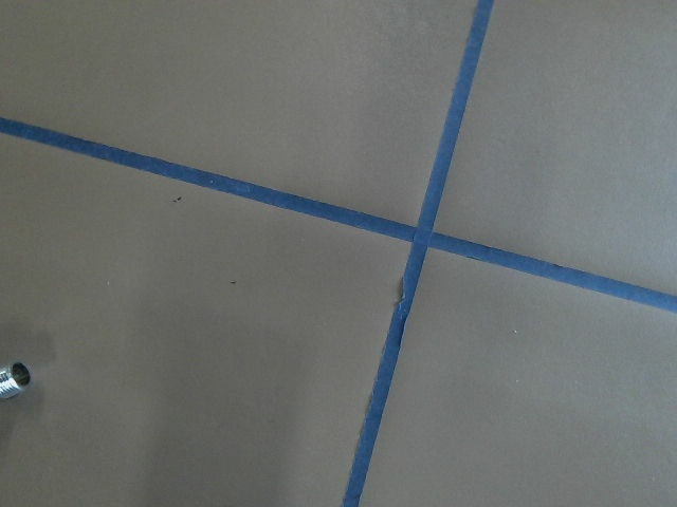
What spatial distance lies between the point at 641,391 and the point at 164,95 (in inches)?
14.30

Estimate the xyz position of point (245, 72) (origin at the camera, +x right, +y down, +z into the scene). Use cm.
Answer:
(-6.2, -11.8, 32.2)

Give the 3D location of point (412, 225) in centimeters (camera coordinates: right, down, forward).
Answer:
(4.7, -1.7, 31.7)

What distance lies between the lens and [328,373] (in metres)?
0.313

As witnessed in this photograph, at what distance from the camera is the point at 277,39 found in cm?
32.3

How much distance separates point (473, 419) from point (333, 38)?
0.264m

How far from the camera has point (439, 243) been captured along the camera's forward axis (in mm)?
316

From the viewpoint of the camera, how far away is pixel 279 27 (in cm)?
32.3

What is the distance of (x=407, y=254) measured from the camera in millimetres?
316

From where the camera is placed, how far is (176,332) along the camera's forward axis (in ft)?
1.034

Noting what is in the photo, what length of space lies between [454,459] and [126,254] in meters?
0.249

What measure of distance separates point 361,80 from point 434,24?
6.1 cm

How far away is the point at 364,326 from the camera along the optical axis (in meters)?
0.314

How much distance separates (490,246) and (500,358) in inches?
2.84

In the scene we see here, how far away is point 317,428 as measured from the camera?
1.024ft

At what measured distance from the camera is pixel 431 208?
0.317 metres

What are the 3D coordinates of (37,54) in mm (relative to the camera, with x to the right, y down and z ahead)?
(-201, -132, 324)

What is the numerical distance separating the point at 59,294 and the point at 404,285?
0.733ft
